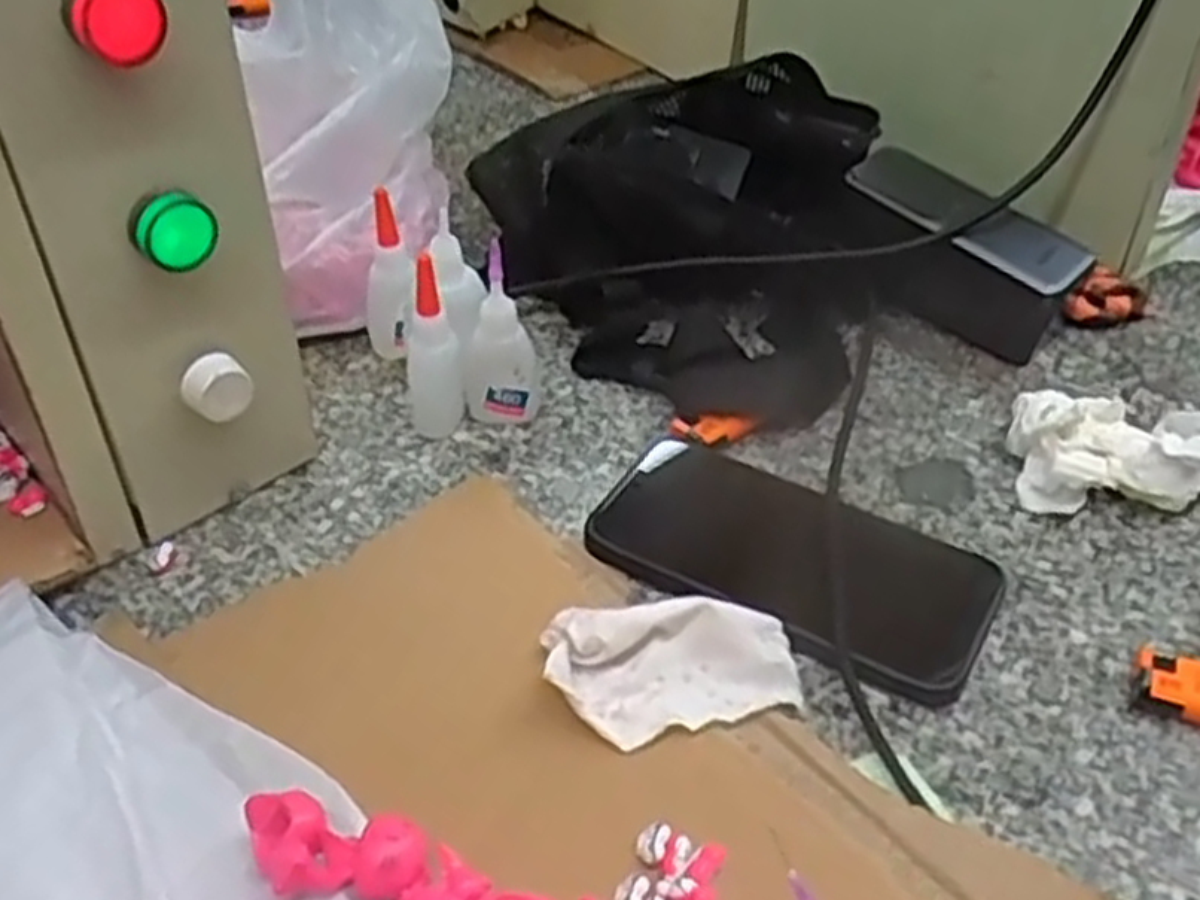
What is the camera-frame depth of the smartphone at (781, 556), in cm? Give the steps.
Edges: (607, 493), (984, 643)
Actual size parallel to the image plane ≈ 16.8 cm
Apparent size = √((984 - 607)² + (643 - 493)²) = 406 px
Focal length ≈ 1150 px
Distance from the camera = focal length × actual size / apparent size = 1150 × 16.8 / 406 = 47.6 cm
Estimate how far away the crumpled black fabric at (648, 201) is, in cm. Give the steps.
Edges: (472, 163), (858, 160)
Actual size parallel to the image plane ≈ 21.3 cm
Apparent size = √((858 - 472)² + (163 - 160)²) = 386 px
Distance from the camera = focal length × actual size / apparent size = 1150 × 21.3 / 386 = 63.5 cm
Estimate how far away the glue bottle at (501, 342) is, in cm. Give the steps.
Edges: (497, 237), (497, 424)
Actual size parallel to the image plane ≈ 8.8 cm
Apparent size = 424 - 237 = 187 px
Distance from the camera = focal length × actual size / apparent size = 1150 × 8.8 / 187 = 54.1 cm
